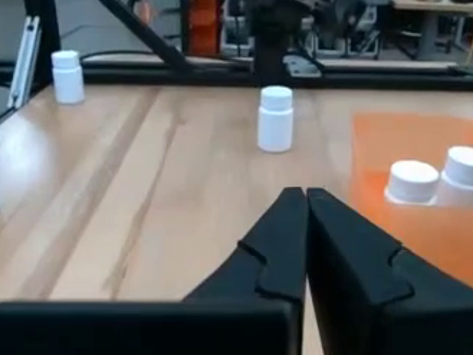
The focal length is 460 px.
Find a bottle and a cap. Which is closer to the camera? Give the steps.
Bottle: pixel (275, 114), depth ≈ 51.7 cm
Cap: pixel (413, 176), depth ≈ 34.4 cm
Depths: 34.4 < 51.7
Answer: cap
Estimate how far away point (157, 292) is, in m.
0.315
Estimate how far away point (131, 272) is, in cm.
33.2
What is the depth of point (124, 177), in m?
0.460
